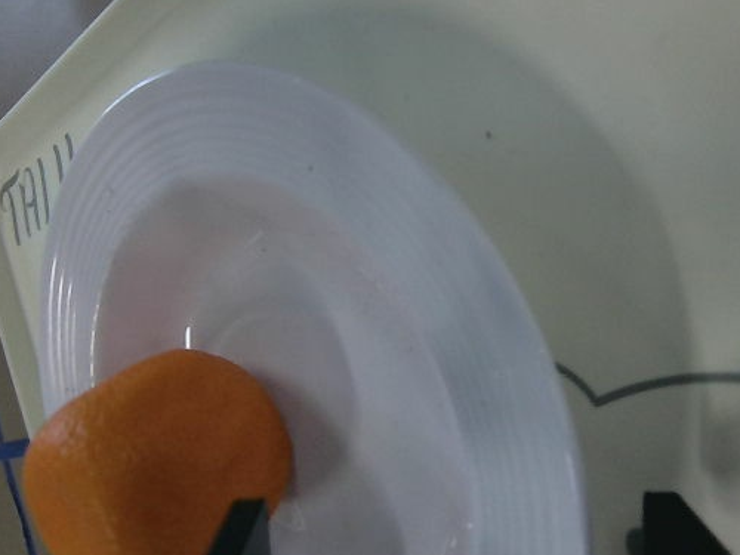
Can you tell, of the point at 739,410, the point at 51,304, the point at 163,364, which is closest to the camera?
the point at 739,410

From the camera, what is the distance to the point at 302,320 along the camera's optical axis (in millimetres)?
223

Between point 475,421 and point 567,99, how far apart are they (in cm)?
7.8

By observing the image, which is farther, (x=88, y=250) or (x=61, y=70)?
(x=61, y=70)

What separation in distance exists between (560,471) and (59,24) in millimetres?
261

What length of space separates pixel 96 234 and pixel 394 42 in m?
0.126

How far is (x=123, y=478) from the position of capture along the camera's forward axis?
0.609 ft

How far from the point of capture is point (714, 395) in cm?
14.6

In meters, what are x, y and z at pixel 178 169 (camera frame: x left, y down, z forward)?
(0.058, -0.033, 0.210)

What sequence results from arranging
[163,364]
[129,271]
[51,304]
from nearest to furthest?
[163,364] → [129,271] → [51,304]

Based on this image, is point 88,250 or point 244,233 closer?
point 244,233

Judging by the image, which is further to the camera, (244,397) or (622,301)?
(244,397)

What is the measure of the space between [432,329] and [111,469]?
0.094 metres

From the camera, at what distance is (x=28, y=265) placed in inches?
13.22

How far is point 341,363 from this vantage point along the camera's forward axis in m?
0.216

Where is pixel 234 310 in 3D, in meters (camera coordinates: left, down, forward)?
(0.047, 0.011, 0.241)

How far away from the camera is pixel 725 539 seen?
0.150 metres

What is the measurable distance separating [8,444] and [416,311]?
32.9 cm

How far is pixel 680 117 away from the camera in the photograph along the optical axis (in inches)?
5.52

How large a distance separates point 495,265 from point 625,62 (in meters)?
0.052

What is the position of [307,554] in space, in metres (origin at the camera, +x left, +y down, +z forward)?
(0.022, 0.097, 0.242)

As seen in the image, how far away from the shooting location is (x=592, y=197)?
15.5 cm

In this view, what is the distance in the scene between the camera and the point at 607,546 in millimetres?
169
